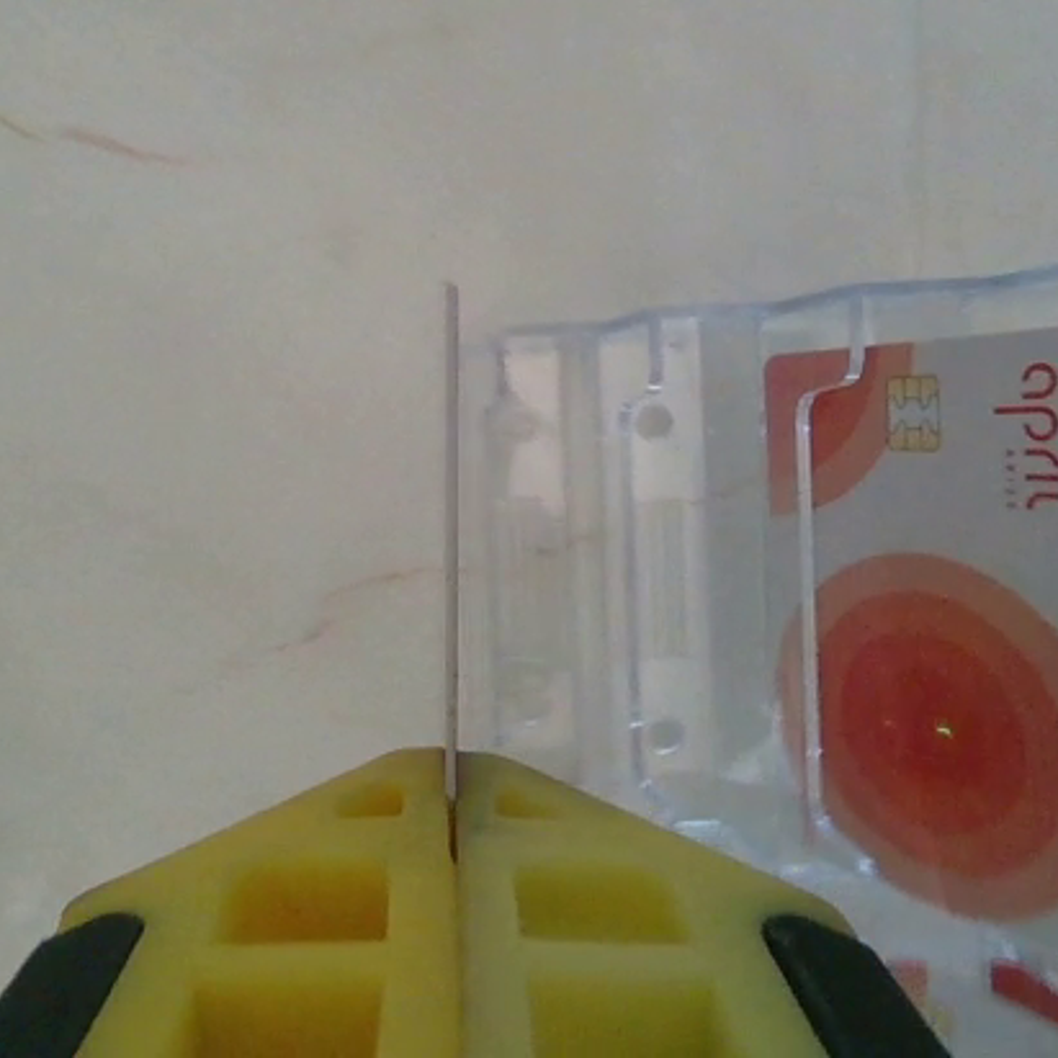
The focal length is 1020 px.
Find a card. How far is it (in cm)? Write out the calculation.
Position in the image: (938, 544)
Edges: (929, 344), (944, 907)
Span in pixels = √((944 - 929)² + (907 - 344)²) = 563 px
True span ≈ 8.7 cm
Distance from the camera = focal length × true span / span in pixels = 1020 × 8.7 / 563 = 15.8 cm
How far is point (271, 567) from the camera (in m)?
0.220
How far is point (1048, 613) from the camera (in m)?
0.138
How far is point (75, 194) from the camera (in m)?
0.218
